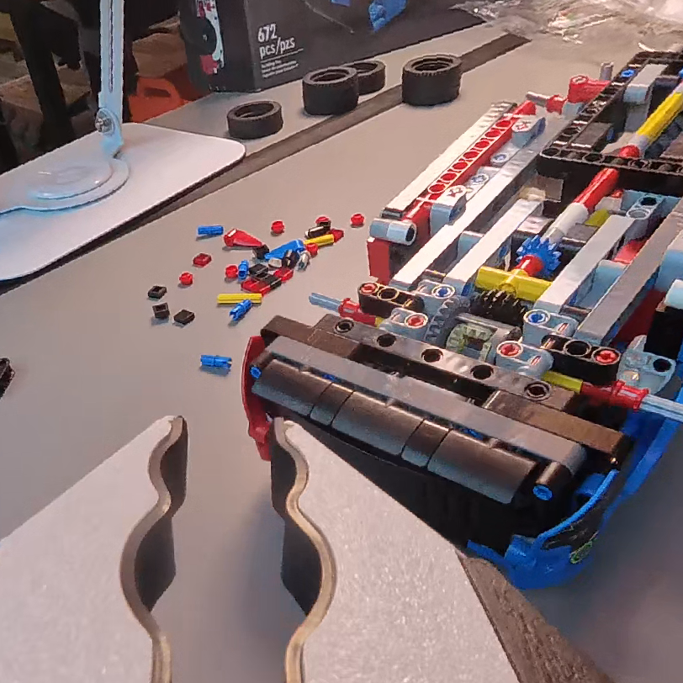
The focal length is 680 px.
Need depth of the spot at pixel <410, 94> from the camera.
22.9 in
Please report the distance between the lens and the spot at pixel <82, 274>.
15.9 in
Can you tell how far the spot at pixel <465, 96> is from the camera?
23.1 in
Work out whether the spot at pixel <330, 526> or the spot at pixel <66, 198> is the more distant one.
The spot at pixel <66, 198>
How far would I have to move to get from the spot at pixel <66, 198> to the spot at pixel <82, 274> in a straight line?
4.0 in
